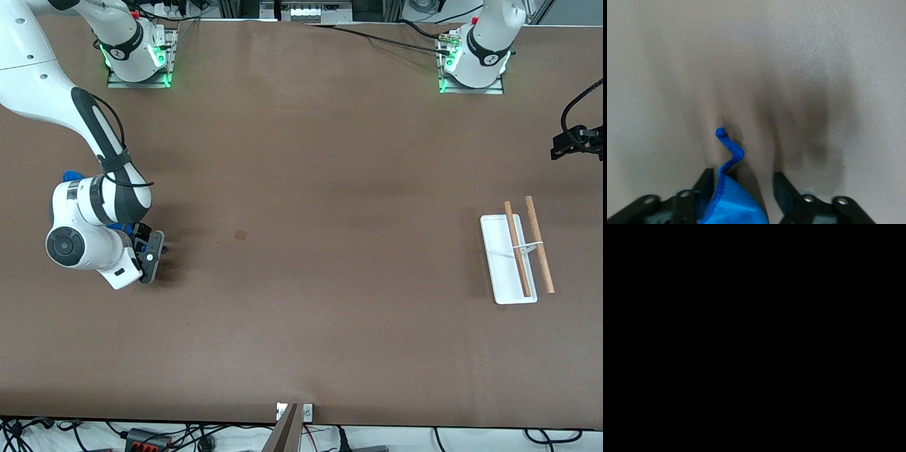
<question>Give the horizontal offset in the image from the fingertips to the towel at column 733, row 201. I need it in inches.</question>
<answer>0.3 inches left</answer>
<question>From the camera, how far is the towel at column 733, row 201, in inches?</question>
<answer>Approximately 5.3 inches</answer>
